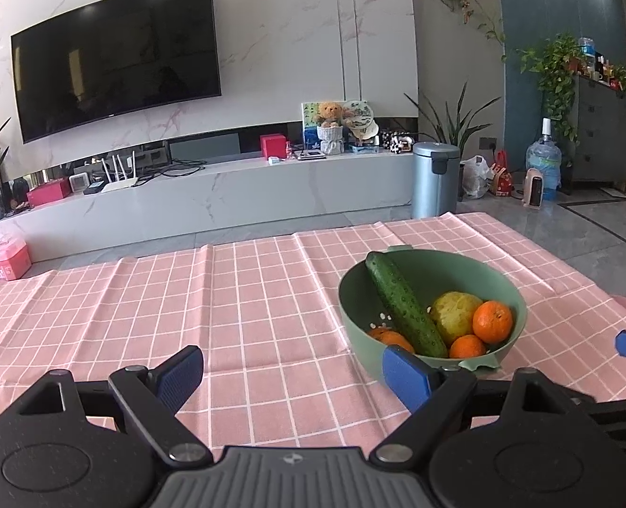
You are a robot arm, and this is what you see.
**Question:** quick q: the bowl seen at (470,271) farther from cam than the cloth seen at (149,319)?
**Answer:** No.

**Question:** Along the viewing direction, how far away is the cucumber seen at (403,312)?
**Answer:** 1.1 ft.

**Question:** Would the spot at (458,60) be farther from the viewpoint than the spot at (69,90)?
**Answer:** Yes.

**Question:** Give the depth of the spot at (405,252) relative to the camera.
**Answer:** 1.4 ft.

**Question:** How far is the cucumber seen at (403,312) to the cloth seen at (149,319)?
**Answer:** 1.1 ft.

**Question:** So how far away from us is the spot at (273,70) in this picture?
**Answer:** 5.7 ft.

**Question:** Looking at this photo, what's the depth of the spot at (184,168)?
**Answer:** 5.9 ft.

